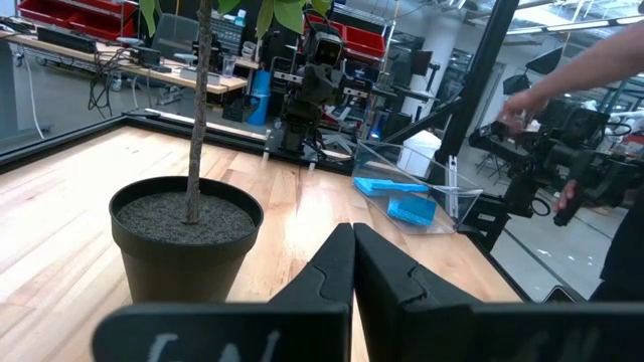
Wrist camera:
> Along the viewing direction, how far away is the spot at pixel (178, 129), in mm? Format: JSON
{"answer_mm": 731}
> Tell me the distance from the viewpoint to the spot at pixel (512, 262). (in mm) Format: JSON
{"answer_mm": 2540}
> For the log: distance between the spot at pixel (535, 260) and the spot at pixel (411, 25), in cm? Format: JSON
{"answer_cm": 352.6}
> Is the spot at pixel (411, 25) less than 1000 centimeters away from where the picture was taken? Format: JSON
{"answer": true}
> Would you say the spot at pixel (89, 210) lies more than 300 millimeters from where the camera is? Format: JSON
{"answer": true}
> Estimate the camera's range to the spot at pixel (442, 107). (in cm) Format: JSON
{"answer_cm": 74.6}
